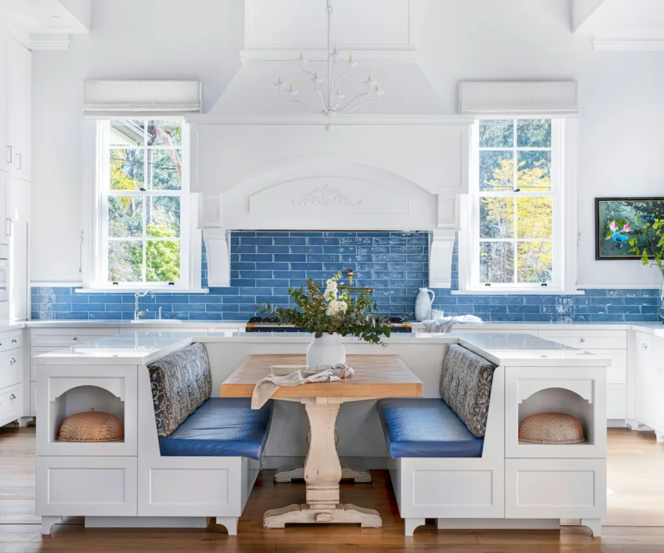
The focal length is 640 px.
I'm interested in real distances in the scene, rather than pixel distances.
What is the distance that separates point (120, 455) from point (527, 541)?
1988 millimetres

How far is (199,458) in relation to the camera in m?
3.06

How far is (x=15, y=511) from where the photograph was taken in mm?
3365

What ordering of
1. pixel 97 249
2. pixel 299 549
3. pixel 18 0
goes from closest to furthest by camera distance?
1. pixel 299 549
2. pixel 18 0
3. pixel 97 249

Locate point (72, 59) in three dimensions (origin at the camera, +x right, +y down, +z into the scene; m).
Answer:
(-2.38, -1.98, 5.82)

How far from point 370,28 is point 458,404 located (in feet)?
10.9

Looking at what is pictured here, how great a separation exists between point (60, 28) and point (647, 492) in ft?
19.2

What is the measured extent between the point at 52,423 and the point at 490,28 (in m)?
4.93

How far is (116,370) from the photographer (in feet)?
10.1

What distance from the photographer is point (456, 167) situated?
5.29m

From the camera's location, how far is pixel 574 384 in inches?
122

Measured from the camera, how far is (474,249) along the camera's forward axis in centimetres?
602

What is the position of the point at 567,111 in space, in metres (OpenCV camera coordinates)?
(2.12, -1.48, 5.71)

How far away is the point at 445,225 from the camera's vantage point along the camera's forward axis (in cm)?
539

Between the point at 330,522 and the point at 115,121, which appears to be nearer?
the point at 330,522

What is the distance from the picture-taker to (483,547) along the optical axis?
292cm

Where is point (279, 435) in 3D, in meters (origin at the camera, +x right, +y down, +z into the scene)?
(-0.33, 1.01, 4.02)

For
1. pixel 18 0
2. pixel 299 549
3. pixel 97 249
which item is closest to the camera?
pixel 299 549

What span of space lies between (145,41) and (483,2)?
312cm

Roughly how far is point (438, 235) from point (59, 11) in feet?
12.1

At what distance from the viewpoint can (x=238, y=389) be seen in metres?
2.93

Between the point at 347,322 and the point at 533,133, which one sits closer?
the point at 347,322
